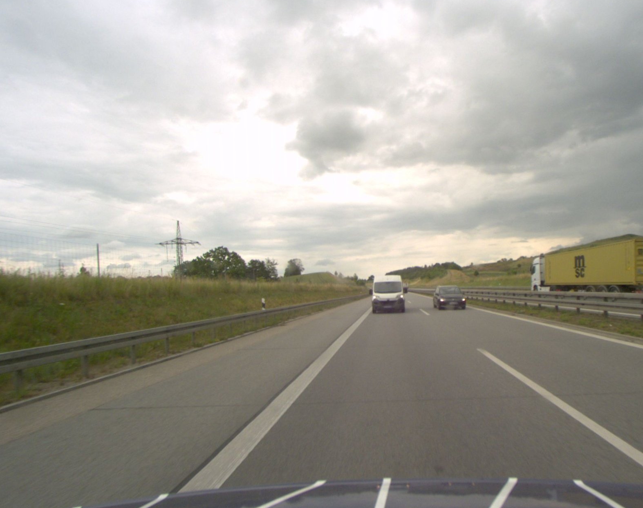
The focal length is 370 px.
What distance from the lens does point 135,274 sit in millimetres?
16845

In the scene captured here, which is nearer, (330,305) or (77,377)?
(77,377)

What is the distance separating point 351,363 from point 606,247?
21890 millimetres

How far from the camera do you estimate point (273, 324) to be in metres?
18.6

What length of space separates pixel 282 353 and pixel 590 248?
2371cm

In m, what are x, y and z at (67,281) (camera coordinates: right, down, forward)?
(-8.15, 1.02, 14.02)

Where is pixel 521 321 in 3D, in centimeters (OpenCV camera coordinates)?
(876, 289, 1472)

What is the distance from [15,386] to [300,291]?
32709mm

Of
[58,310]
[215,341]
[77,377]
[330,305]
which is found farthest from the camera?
[330,305]

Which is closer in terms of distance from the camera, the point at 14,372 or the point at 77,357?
the point at 14,372

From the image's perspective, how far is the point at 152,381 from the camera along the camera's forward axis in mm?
7842

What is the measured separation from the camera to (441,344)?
993 cm

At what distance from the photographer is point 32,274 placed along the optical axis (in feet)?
40.7

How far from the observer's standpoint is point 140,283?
1607 cm

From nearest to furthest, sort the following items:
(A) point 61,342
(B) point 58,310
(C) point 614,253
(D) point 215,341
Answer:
(A) point 61,342 → (B) point 58,310 → (D) point 215,341 → (C) point 614,253

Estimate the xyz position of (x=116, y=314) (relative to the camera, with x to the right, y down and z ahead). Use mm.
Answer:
(-6144, 1940, 12776)

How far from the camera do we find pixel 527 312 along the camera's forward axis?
1729 centimetres

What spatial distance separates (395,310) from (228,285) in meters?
11.0

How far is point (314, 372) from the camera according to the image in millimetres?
7527

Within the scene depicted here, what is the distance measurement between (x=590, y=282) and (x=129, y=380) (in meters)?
26.7

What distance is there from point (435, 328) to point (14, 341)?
1191cm

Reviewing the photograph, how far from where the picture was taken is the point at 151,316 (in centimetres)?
1382

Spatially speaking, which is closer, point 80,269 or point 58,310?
point 58,310
